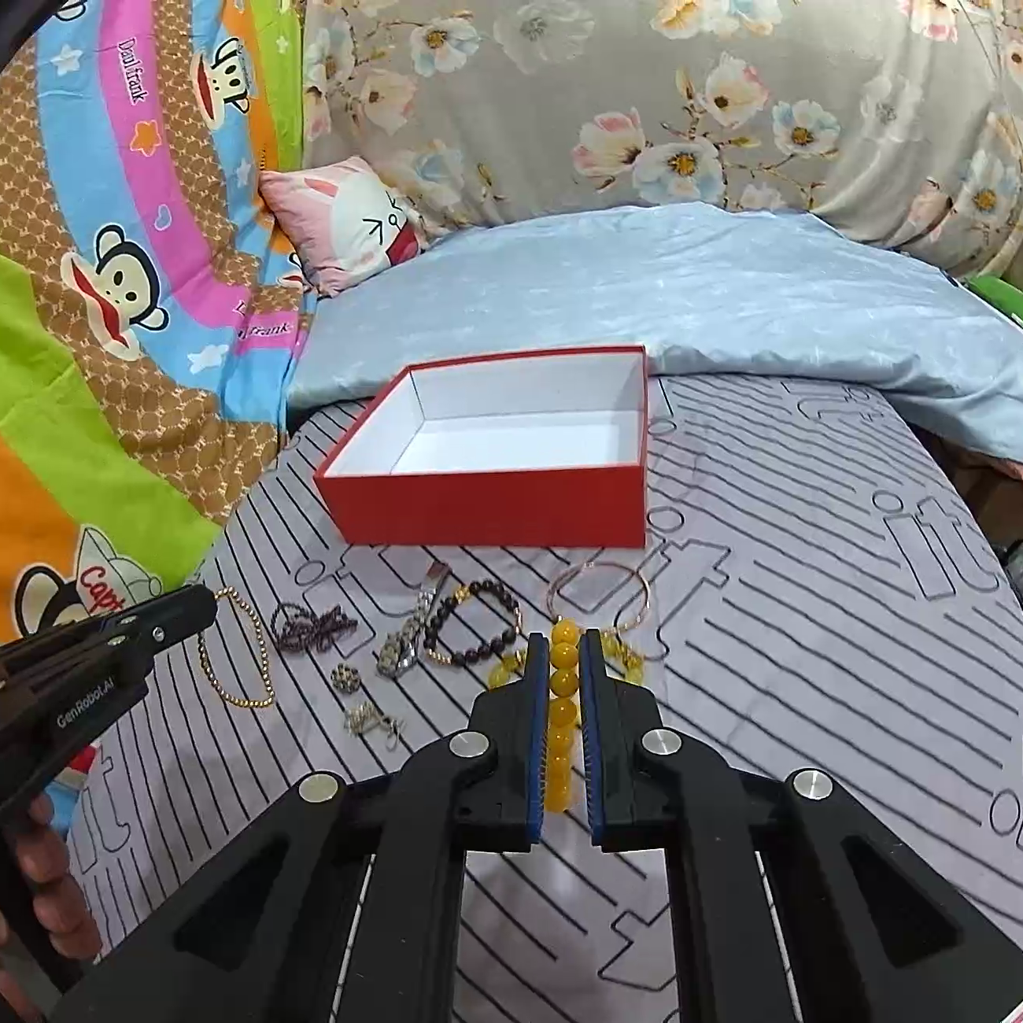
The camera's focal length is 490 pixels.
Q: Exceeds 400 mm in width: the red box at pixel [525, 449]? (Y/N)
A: N
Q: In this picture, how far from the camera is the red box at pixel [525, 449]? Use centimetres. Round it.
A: ~41 cm
